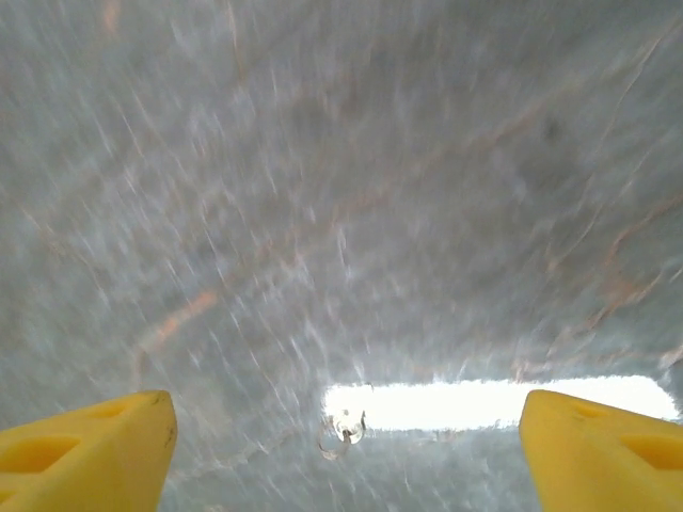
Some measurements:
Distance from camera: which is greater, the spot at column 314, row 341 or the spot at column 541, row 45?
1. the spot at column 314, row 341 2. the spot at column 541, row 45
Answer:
1
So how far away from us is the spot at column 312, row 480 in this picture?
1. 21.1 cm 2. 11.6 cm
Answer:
1
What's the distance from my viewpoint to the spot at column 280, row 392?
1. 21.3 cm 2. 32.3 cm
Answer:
1
